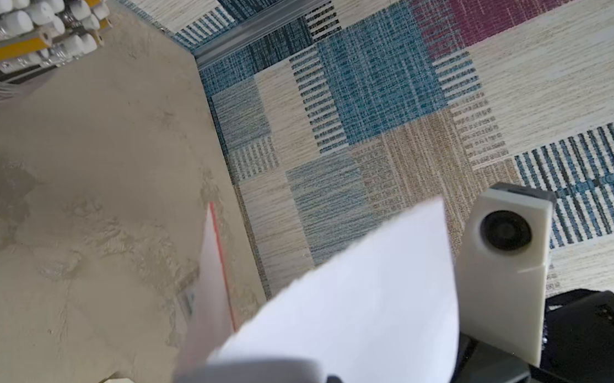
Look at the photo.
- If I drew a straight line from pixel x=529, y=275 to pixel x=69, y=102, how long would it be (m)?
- Approximately 0.428m.
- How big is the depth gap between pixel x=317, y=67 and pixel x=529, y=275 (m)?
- Approximately 0.583m.
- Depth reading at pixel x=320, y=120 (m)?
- Approximately 0.776m.
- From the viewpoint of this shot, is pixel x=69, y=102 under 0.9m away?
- Yep.
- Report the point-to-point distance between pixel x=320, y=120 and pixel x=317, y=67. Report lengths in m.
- Approximately 0.104m.
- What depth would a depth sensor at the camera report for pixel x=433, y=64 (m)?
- Approximately 0.727m.
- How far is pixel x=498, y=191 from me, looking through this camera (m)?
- Approximately 0.200m.
